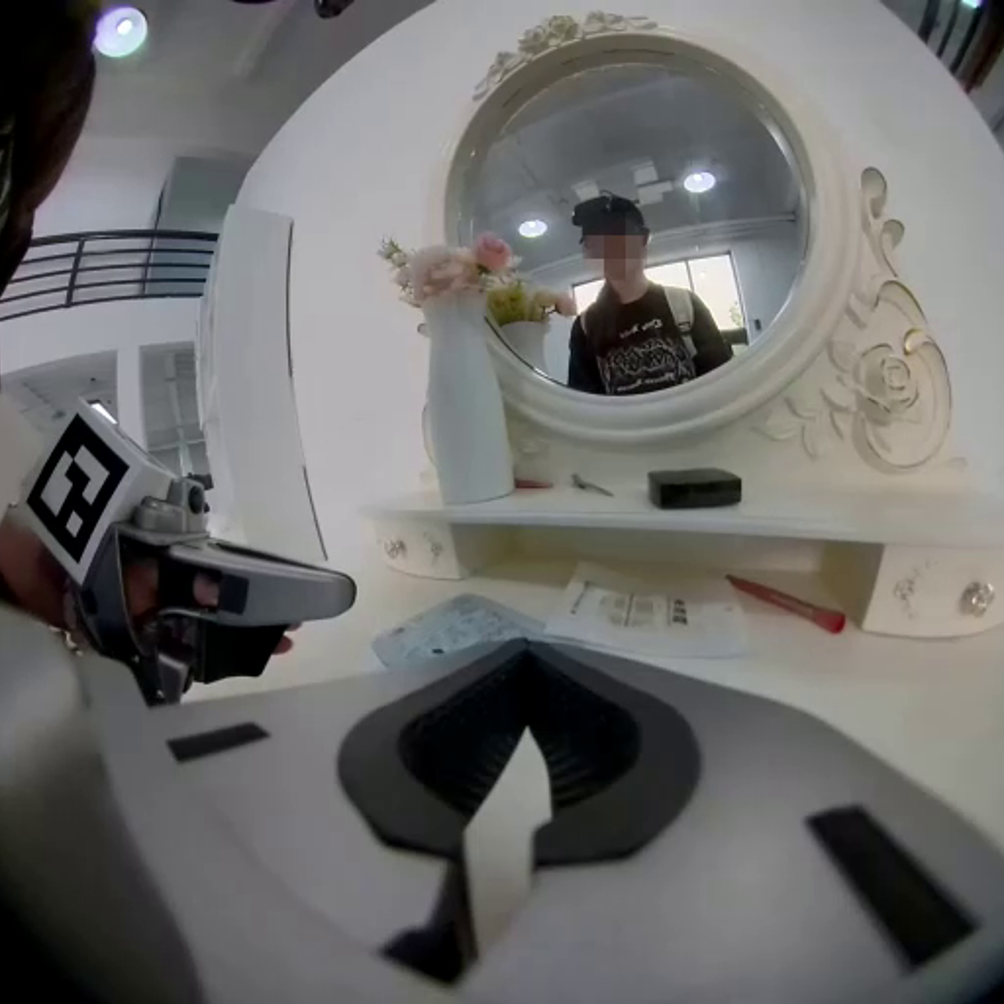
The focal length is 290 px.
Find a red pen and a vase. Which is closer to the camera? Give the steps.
Red pen: at (773, 595), depth ~ 20.8 cm
Vase: at (463, 393), depth ~ 29.8 cm
Comparison: 20.8 < 29.8
Closer to the camera: red pen
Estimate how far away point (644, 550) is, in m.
0.32
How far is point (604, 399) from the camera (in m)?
0.30
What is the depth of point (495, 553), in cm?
37.2
